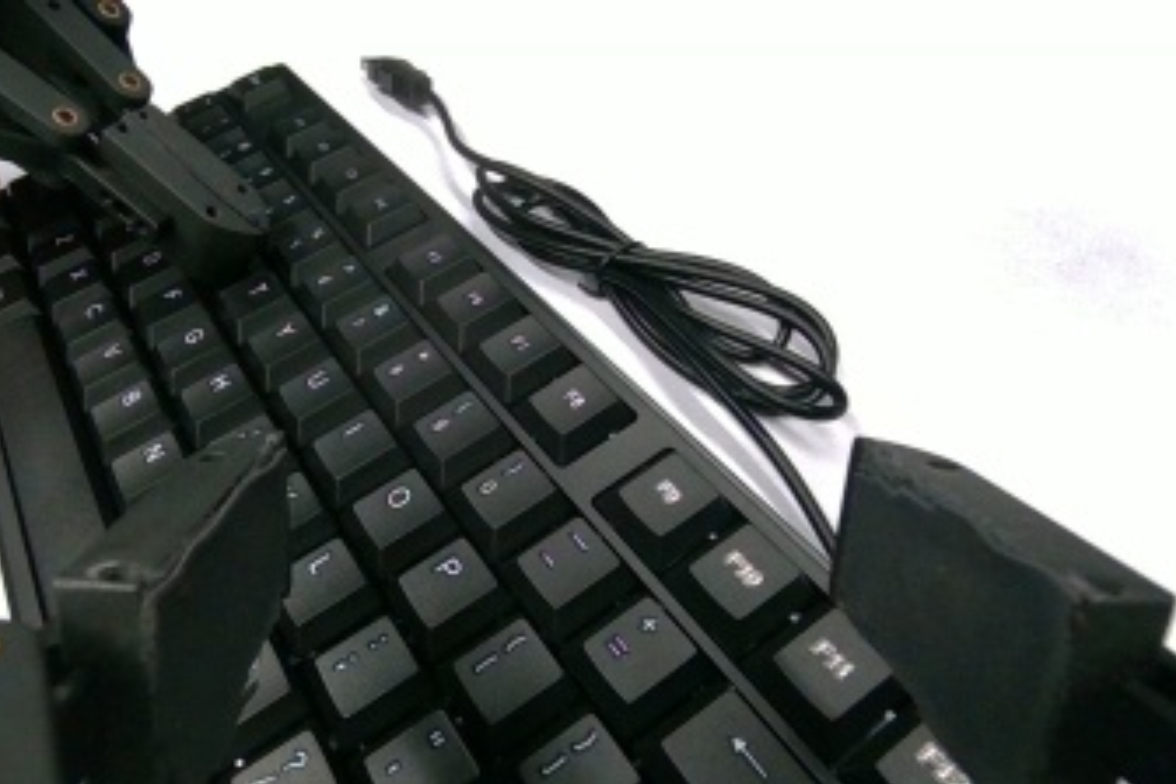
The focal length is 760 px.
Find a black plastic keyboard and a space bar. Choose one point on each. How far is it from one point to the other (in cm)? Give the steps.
Black plastic keyboard: at (565, 663), depth ≈ 12.6 cm
Space bar: at (61, 516), depth ≈ 15.8 cm
Offset in the image plane ≈ 10.4 cm
Depth offset = 15.8 − 12.6 = 3.2 cm
Distance = √(offset in the image plane² + depth offset²) = √(10.4² + 3.2²) = 10.9 cm
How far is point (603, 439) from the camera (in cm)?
15.1
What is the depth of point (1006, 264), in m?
0.192
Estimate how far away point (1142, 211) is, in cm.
19.7
